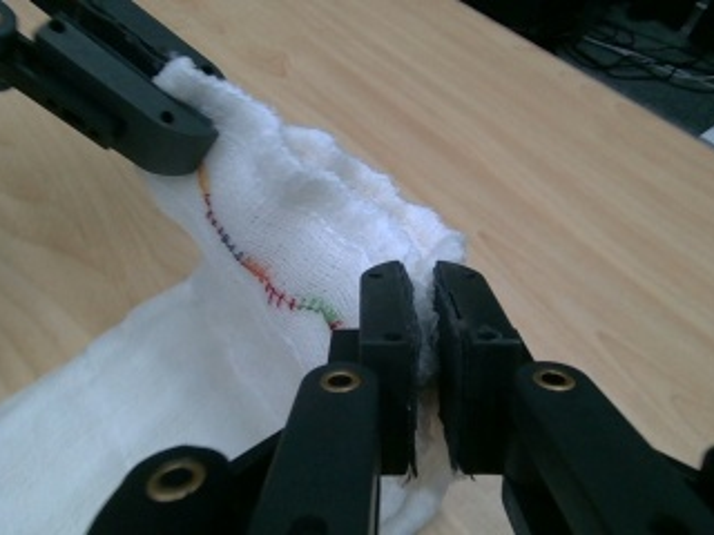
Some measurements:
- the cloth seen at (286, 212) camera distance: 11.1 cm.
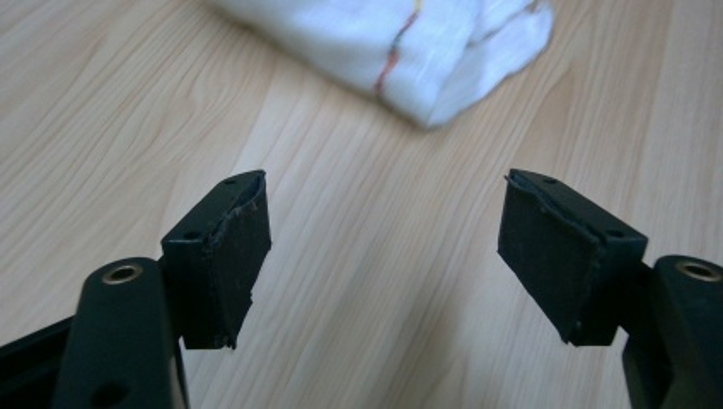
- pixel (275, 89) camera distance: 17.9 cm.
